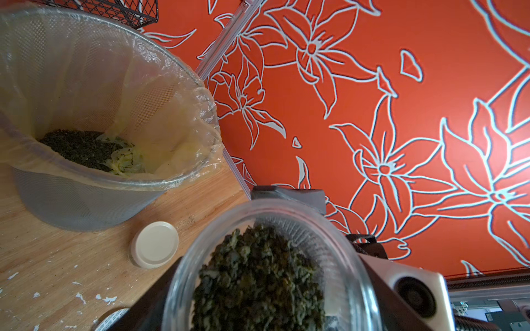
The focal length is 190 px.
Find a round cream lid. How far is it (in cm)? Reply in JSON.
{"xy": [155, 243], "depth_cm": 37.3}
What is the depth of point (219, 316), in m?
0.062
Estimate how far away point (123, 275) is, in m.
0.377
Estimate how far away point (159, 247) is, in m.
0.375
